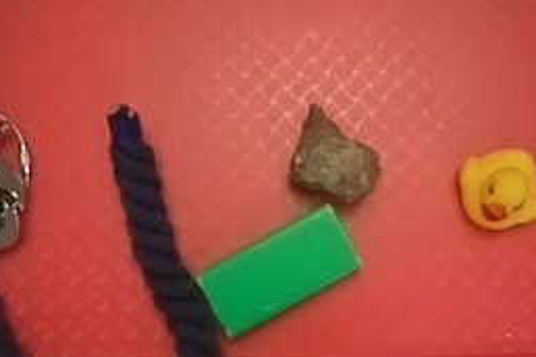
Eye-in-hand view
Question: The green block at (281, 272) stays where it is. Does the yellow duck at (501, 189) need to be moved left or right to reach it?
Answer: left

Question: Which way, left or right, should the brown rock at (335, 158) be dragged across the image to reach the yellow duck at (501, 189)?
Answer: right

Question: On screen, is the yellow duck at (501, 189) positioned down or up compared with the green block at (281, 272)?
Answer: up

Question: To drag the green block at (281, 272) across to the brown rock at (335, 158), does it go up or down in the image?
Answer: up

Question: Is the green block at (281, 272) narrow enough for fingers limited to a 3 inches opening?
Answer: Yes

